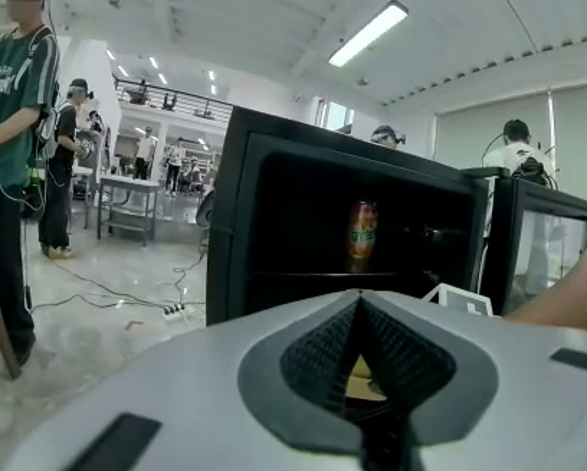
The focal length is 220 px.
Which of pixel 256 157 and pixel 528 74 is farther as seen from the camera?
pixel 528 74

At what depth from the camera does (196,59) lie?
8.113 ft

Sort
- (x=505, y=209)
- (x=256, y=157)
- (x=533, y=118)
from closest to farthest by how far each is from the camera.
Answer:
(x=256, y=157)
(x=505, y=209)
(x=533, y=118)

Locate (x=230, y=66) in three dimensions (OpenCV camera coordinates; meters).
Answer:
(-1.035, -2.290, 2.573)

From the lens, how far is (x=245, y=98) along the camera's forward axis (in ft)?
13.460

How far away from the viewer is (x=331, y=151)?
19.4 cm

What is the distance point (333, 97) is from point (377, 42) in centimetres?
130.6

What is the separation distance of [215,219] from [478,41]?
9.163 feet

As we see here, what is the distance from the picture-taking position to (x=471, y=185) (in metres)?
0.232

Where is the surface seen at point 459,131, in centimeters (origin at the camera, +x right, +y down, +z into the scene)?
(223.8, -137.1, 215.7)

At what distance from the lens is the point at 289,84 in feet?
9.151

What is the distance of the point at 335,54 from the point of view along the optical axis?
67.58 inches

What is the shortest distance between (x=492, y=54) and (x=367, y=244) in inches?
110.67

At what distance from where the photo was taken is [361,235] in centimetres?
39.1

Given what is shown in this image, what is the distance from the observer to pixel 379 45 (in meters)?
1.749

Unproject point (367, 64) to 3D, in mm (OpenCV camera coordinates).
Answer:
(873, -2261, 2187)

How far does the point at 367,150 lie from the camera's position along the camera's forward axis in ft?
0.653

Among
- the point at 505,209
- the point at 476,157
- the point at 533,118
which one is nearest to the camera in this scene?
the point at 505,209

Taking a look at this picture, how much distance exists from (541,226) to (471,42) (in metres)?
2.521

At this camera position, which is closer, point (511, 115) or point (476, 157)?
point (511, 115)

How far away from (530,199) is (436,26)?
7.791 feet

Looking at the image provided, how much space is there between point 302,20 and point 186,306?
9.472 feet

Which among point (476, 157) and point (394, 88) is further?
point (394, 88)
